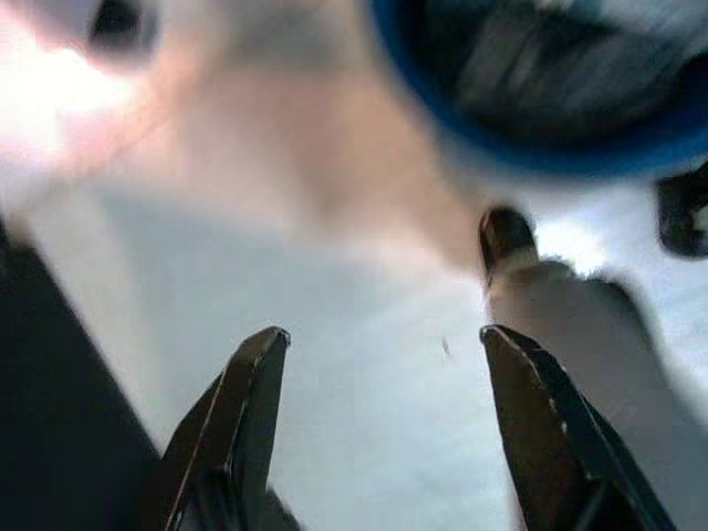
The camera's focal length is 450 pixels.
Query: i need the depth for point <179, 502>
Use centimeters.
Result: 6.4 centimeters
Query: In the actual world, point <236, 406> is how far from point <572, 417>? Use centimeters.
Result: 5.8 centimeters
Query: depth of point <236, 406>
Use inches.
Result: 3.1 inches
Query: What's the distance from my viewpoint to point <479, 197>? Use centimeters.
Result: 56.6 centimeters
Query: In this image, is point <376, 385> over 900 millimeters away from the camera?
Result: no
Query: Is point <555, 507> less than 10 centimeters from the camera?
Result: yes
